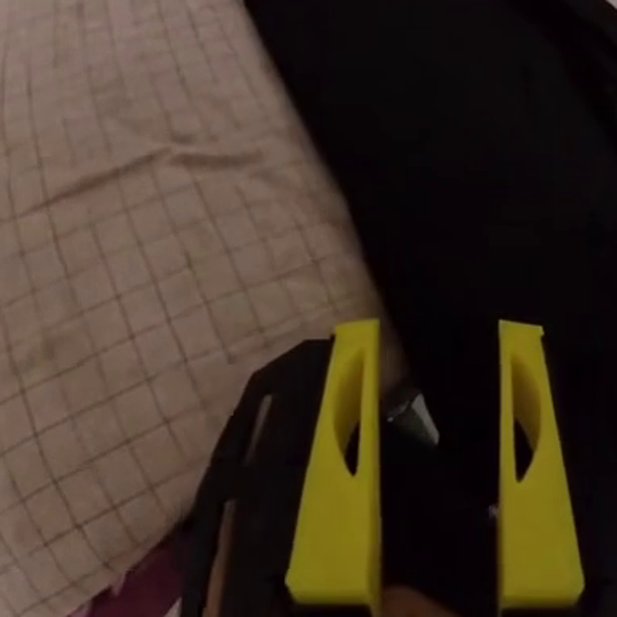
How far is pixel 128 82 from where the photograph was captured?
36.4 cm

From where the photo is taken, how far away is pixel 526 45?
0.466m

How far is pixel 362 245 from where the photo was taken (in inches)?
13.40

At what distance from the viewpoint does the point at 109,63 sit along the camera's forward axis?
1.213 ft

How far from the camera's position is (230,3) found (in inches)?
16.85
